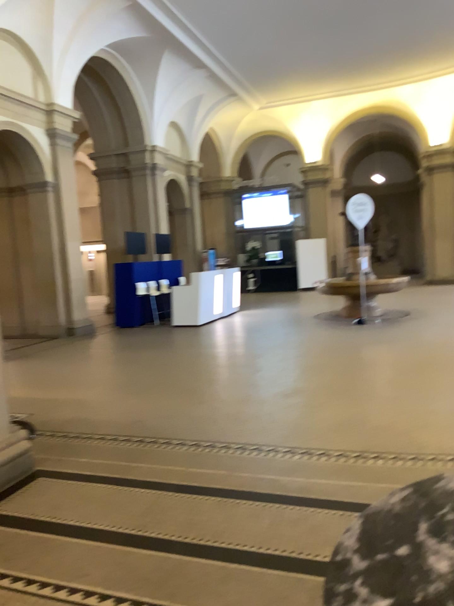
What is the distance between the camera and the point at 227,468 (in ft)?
11.2

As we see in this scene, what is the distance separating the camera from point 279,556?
2359mm

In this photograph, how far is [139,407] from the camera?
190 inches

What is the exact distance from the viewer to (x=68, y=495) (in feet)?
10.4

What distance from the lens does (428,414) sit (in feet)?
13.5

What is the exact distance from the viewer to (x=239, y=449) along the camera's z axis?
3725 millimetres

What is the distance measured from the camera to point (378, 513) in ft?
2.00

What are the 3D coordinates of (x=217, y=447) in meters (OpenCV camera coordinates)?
(-0.06, 1.15, 3.80)

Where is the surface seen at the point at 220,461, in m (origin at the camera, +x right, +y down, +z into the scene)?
(-0.04, 1.17, 3.53)

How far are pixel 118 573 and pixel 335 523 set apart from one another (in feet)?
3.69

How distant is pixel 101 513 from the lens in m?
2.88

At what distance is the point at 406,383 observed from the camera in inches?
195

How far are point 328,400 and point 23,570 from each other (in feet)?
10.0

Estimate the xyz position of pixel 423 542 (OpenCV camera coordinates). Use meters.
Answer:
(0.22, 0.27, 0.55)

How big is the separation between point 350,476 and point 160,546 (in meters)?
1.28
